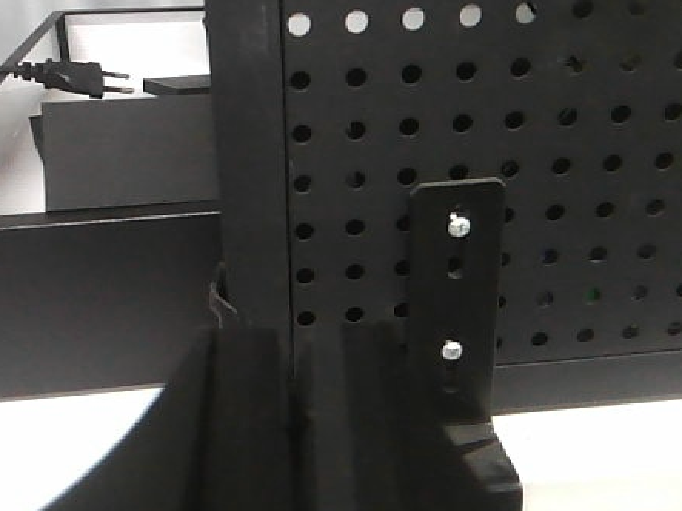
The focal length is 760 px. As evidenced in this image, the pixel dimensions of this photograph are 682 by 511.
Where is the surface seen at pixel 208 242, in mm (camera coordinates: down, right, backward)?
(-4, -46, -264)

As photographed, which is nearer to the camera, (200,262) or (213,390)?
(213,390)

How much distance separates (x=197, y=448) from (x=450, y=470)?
0.025 meters

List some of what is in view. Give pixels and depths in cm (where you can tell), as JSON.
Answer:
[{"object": "cable plug", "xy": [97, 80]}, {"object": "black tray", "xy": [36, 267], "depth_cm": 25.8}, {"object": "black bracket", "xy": [458, 296], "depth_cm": 24.7}]

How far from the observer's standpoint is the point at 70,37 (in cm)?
59.1

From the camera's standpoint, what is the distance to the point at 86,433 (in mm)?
271

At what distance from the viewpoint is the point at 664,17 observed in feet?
0.703

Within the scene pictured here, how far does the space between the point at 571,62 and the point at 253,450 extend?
17.5 centimetres

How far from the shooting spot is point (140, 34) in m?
0.597

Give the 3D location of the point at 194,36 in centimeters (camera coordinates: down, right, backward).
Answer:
(-17.9, -11.9, -60.4)

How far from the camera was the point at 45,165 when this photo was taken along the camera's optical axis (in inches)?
10.24

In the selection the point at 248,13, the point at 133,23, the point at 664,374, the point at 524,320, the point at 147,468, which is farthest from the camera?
the point at 133,23

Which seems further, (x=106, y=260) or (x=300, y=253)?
(x=106, y=260)

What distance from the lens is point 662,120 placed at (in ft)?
0.756

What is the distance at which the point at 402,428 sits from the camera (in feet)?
0.280

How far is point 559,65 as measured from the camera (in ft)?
0.713

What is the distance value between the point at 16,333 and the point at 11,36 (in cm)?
71.7

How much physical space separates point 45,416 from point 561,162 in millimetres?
199
